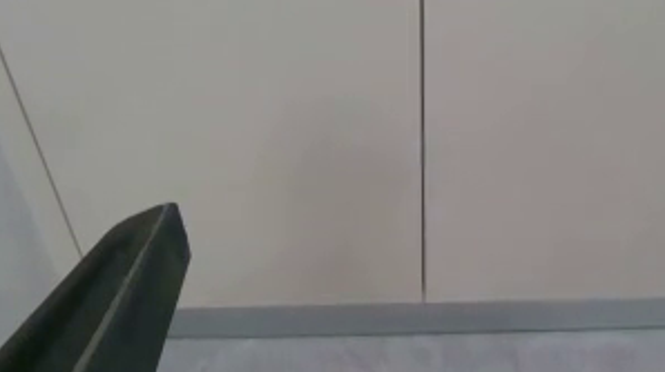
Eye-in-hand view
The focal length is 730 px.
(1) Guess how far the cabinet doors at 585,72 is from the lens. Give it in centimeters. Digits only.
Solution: 71.2
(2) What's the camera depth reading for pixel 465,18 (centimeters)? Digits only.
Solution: 69.0
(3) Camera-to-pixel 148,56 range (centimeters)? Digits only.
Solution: 73.9
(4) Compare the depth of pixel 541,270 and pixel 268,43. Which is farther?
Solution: pixel 541,270
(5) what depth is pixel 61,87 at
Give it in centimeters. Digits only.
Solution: 76.6
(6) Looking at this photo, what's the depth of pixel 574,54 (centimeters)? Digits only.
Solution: 70.2
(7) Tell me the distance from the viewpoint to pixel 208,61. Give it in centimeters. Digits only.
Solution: 73.7
